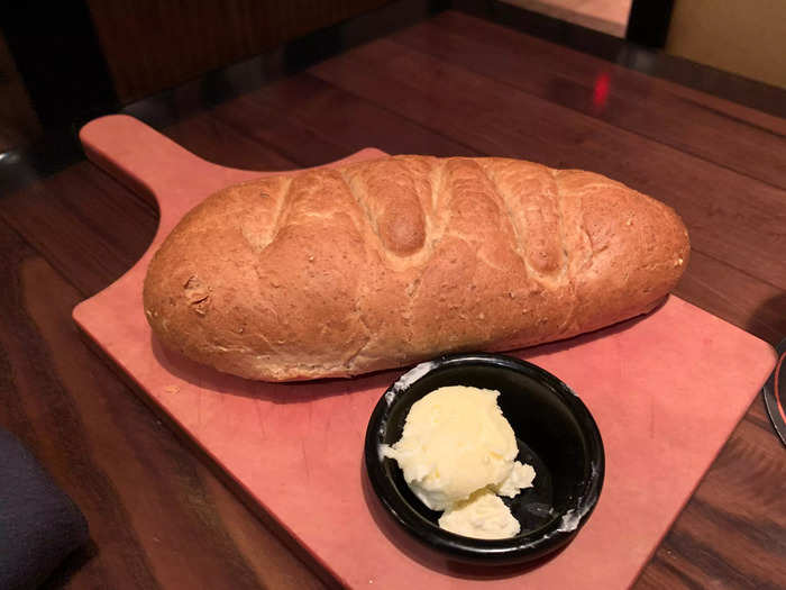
Going by depth from the camera, is the black ceramic dish the nearer one relative to the cutting board handle? True or false? True
What distance separates the cutting board handle at (x=143, y=156) from the black ceramic dish at (x=538, y=446)? Approximately 24.3cm
Need depth of the loaf of bread from the camera. Approximately 36.3cm
Is the scoop of butter in excess of 10cm from the lens? True or false? True
Are the camera and point (x=641, y=488) separated by more than 20cm? True or false? True
